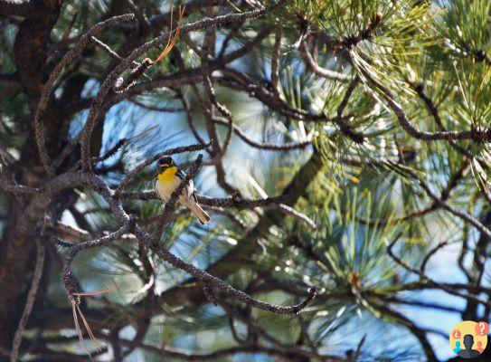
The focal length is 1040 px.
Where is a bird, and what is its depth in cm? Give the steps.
Location: (173, 182)
Edges: (157, 162), (207, 223)
Apparent size = sqrt((207 - 157)**2 + (223 - 162)**2) = 79 px
True size ~ 13.3 cm
Distance from the camera = focal length * true size / apparent size = 1040 * 13.3 / 79 = 175.1 cm
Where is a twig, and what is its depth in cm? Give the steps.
Location: (55, 77)
Edges: (39, 153), (111, 17)
Apparent size = sqrt((111 - 39)**2 + (153 - 17)**2) = 154 px
True size ~ 23.0 cm
Distance from the camera = focal length * true size / apparent size = 1040 * 23.0 / 154 = 155.3 cm
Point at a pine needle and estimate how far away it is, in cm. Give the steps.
Location: (175, 35)
Edges: (155, 62), (184, 5)
Apparent size = sqrt((184 - 155)**2 + (62 - 5)**2) = 64 px
True size ~ 9.3 cm
Distance from the camera = focal length * true size / apparent size = 1040 * 9.3 / 64 = 151.1 cm
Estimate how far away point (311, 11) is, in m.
1.664
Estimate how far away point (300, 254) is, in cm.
204.1
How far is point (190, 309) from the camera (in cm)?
209.9
